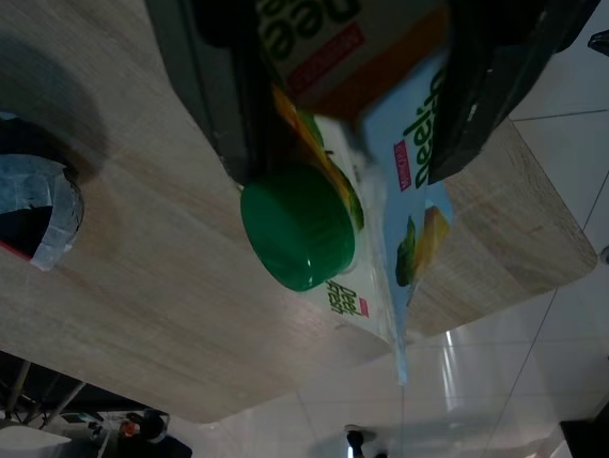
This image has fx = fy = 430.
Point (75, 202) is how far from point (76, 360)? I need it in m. It's about 0.415 m.
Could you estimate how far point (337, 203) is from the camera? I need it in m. Somewhere near 0.084 m.
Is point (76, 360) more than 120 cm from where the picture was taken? no
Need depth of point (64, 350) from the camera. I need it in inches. The depth is 23.7 in.
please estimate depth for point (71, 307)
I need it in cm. That's 51.5 cm.
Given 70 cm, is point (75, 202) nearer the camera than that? yes
